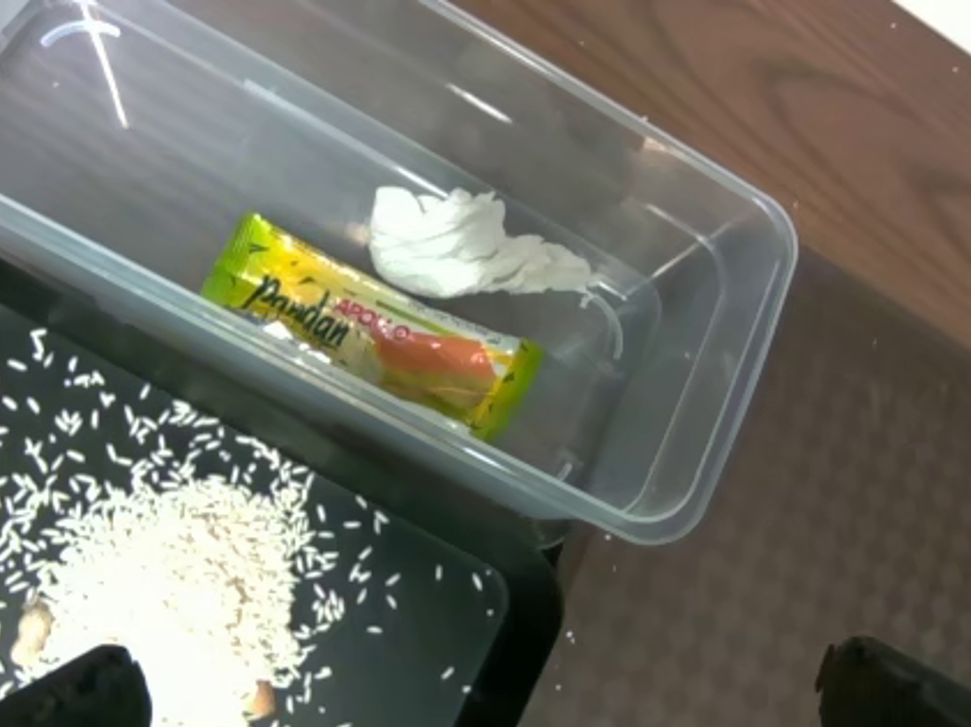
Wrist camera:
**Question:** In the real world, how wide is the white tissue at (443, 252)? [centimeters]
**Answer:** 4.1 cm.

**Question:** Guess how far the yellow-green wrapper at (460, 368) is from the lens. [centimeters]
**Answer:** 31.0 cm.

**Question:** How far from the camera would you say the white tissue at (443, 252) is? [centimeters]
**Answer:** 30.3 cm.

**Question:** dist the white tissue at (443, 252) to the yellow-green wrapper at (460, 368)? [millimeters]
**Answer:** 47 mm.

